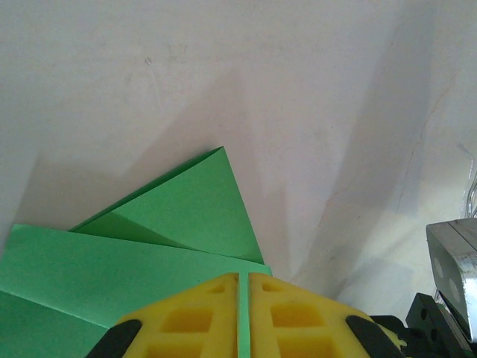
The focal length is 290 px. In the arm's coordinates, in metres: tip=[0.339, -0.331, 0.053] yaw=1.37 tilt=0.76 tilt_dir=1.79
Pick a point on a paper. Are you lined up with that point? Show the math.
Paper: pixel (150, 254)
Going straight down, the gripper lands at: (193, 257)
Gap right in the image ≈ -0.017 m
Gap up in the image ≈ 0.006 m
Image right, in the arm's axes = (cos(yaw), sin(yaw)) = (cos(1.37), sin(1.37)) = (0.199, 0.980)
Image up, in the arm's axes = (-sin(yaw), cos(yaw)) = (-0.980, 0.199)
Move = gap right × image right + gap up × image up = -0.017 × (0.199, 0.980) + 0.006 × (-0.980, 0.199) = (-0.009, -0.015) m
Target = tip + move = (0.339, -0.331) + (-0.009, -0.015) = (0.330, -0.346) m
Distance to move = √((-0.009)² + (-0.015)²) = 0.017 m
Lined up (within 0.02 m)? 0.017 < 0.02, so yes
